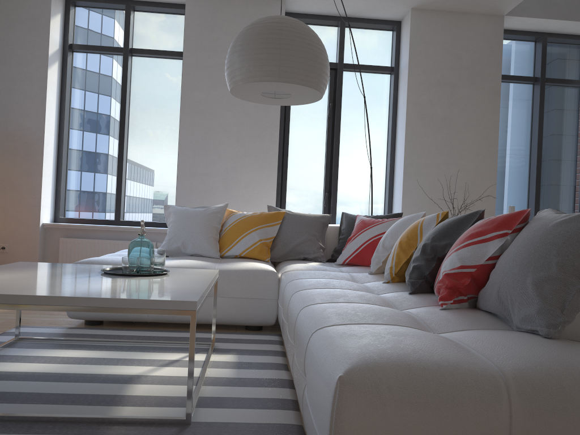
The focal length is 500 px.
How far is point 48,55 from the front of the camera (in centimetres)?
494

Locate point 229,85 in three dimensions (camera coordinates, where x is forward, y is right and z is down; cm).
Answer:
(280, -34, -74)

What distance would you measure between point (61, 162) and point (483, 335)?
4900mm

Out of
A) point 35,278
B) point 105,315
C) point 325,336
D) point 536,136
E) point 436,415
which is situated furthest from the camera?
point 536,136

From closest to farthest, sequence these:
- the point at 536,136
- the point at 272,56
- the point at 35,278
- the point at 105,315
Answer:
the point at 35,278 → the point at 272,56 → the point at 105,315 → the point at 536,136

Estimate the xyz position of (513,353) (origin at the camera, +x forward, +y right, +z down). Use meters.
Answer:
(1.30, 0.58, 0.35)

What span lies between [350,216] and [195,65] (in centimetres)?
228

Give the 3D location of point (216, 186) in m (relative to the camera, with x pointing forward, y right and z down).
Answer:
(5.05, -0.74, -0.31)

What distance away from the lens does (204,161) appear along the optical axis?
5041 mm

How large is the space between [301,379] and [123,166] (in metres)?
4.20

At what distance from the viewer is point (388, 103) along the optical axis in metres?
5.65

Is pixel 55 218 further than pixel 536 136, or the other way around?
pixel 536 136

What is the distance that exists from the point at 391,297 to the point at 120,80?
14.2ft

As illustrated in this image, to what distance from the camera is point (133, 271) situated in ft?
7.82

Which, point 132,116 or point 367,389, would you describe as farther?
point 132,116

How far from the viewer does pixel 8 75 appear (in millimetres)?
4908

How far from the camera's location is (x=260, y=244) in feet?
12.4

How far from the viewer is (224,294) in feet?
10.6

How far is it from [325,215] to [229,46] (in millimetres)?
2129

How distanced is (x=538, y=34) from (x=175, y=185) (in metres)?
4.39

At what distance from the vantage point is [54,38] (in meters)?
5.06

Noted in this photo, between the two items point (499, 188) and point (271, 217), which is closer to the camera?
point (271, 217)

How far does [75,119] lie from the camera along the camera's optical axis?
5405 millimetres
